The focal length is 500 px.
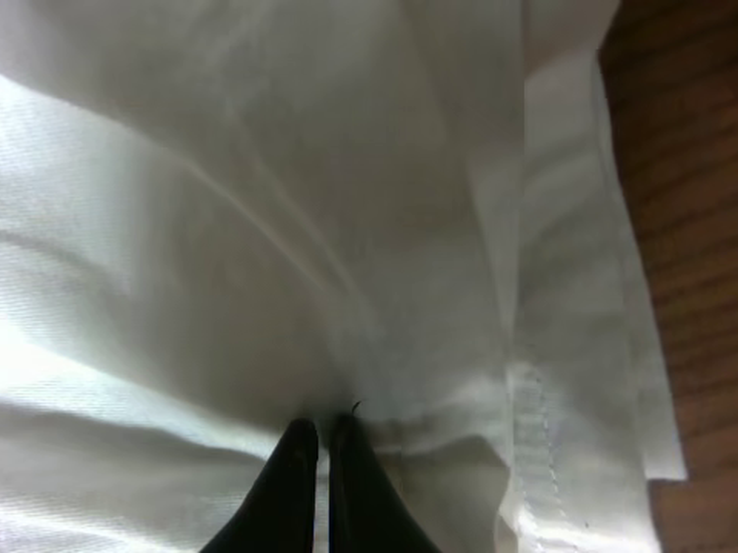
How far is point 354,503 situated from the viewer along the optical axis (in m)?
0.06

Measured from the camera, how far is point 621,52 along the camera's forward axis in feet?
0.24

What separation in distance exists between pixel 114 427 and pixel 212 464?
22mm

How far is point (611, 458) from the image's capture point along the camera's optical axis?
0.10 metres

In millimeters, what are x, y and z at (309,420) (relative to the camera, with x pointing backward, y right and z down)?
(-96, -12, 28)

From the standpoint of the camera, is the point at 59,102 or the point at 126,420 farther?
the point at 126,420

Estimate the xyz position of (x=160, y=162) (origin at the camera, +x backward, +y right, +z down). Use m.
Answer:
(-0.080, -0.035, -0.019)

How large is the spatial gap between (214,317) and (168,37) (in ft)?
0.15

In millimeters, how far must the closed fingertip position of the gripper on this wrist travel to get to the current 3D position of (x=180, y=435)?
30

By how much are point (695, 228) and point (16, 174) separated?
0.11 meters

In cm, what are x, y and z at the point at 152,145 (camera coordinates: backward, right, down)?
(-7.9, -3.6, -2.2)

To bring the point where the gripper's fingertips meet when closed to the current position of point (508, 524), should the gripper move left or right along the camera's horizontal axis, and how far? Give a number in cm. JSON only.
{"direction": "right", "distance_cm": 3.7}

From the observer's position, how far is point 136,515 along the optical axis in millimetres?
107

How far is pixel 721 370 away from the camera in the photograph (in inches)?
3.56

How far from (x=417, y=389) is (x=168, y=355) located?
0.05m

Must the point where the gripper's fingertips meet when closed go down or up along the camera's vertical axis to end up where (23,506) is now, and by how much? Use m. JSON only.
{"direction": "down", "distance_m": 0.018}

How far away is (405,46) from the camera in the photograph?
0.240 ft

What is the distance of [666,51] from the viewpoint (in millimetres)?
74

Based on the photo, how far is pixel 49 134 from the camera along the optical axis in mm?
78

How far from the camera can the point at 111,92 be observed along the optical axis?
7.5 cm

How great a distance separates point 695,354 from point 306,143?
2.93 inches

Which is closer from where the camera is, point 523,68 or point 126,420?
point 523,68

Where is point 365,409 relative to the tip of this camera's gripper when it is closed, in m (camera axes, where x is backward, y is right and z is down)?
(-0.001, 0.008, -0.009)
